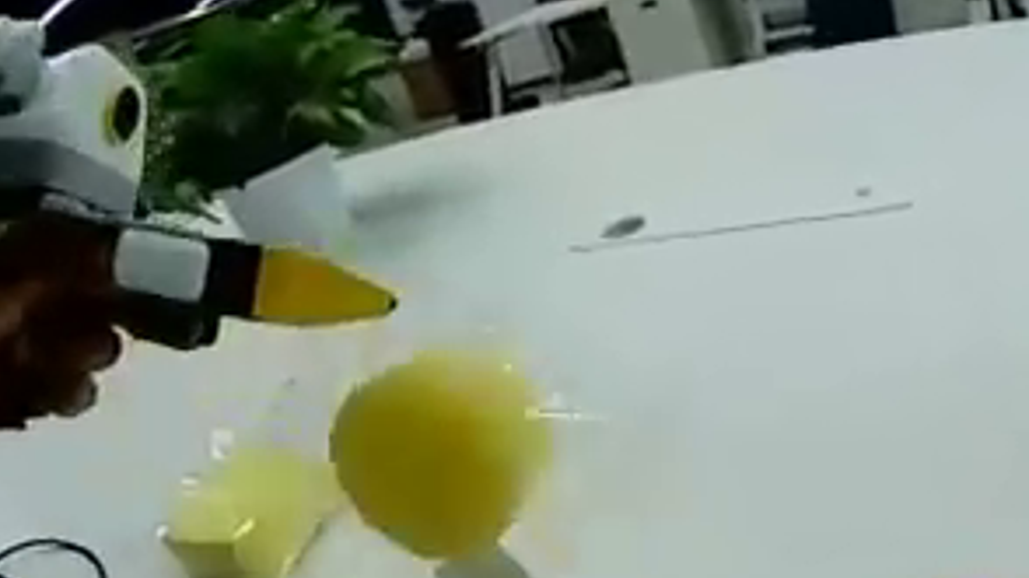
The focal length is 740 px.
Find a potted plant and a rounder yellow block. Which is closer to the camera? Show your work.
Potted plant: pixel (264, 85), depth ≈ 81.6 cm
Rounder yellow block: pixel (442, 443), depth ≈ 24.4 cm
Depths: 24.4 < 81.6
Answer: rounder yellow block
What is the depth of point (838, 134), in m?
0.663
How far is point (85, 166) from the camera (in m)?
0.254
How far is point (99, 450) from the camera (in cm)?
62.0
